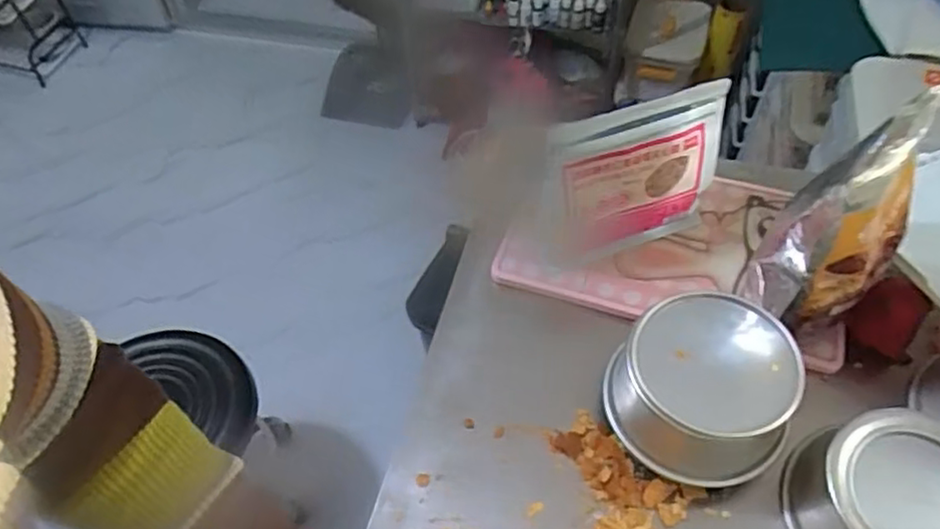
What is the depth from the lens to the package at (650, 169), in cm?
69.4
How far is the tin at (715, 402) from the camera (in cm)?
59.0
